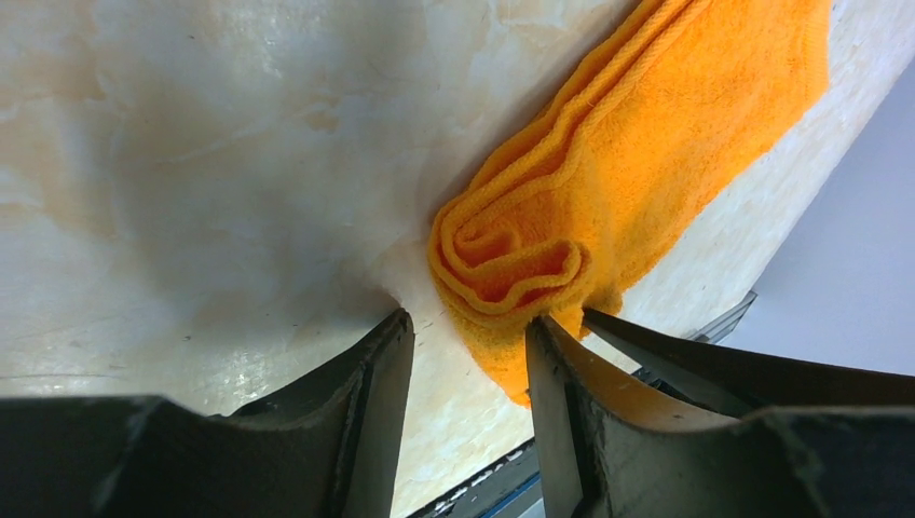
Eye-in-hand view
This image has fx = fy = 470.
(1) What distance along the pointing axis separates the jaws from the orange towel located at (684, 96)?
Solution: around 6.6 centimetres
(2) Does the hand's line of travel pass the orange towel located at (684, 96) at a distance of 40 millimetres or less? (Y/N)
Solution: N
